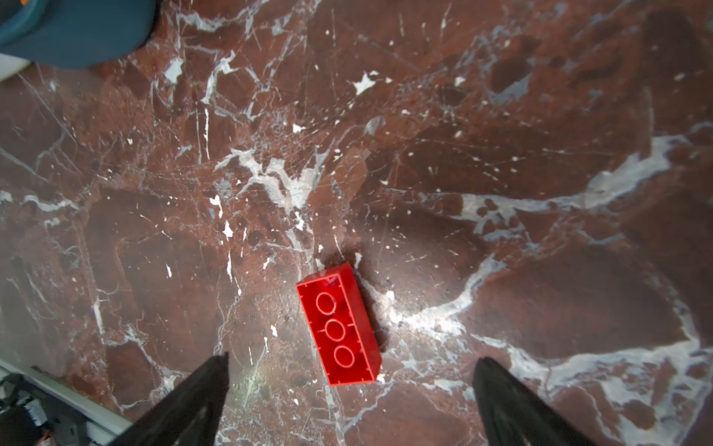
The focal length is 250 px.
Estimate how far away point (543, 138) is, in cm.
12.1
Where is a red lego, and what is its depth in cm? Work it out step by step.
Position in the image: (330, 298)
Edge pixels: (313, 338), (368, 319)
Size in the image = √((368 - 313)² + (338 - 319)²) = 58 px
Physical size ≈ 3.6 cm
Depth = focal length × physical size / size in the image = 250 × 3.6 / 58 = 15.5 cm
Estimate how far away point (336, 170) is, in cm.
16.1
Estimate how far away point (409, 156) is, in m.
0.14
